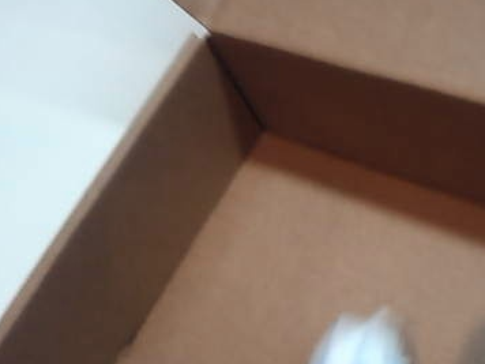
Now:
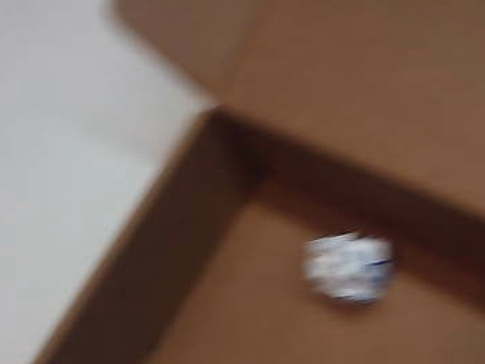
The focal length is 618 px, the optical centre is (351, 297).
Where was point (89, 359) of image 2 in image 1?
[49, 350]
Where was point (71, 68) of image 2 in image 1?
[25, 25]
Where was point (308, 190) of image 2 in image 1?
[320, 143]
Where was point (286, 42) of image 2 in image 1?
out of view
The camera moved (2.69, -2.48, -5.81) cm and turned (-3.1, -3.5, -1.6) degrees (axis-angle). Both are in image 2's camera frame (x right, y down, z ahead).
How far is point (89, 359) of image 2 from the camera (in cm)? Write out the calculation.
Match in image 1: (49, 350)
Lens distortion: small
Without the rotation = (49, 350) rotated by (3.1, 3.5, 1.6) degrees = (94, 308)
Shift in y = 308 - 359 = -51 px
Pixels from centre = 308 - 297 = 11 px
Depth = (focal length × move down - pixels from centre × move ahead) / shift = (618 × (-2.48) - 11 × (-5.81)) / (-51) = (-1532.64 - (-63.91)) / (-51) = -1468.73 / (-51) = 28.8 cm
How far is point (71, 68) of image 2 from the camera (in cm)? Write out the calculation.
Match in image 1: (25, 25)
Lens distortion: small
Without the rotation = (25, 25) rotated by (3.1, 3.5, 1.6) degrees = (72, -16)
Shift in y = -16 - 68 = -84 px
Pixels from centre = -16 - 297 = -313 px
Depth = (focal length × move down - pixels from centre × move ahead) / shift = (618 × (-2.48) - (-313) × (-5.81)) / (-84) = (-1532.64 - 1818.53) / (-84) = -3351.17 / (-84) = 39.9 cm
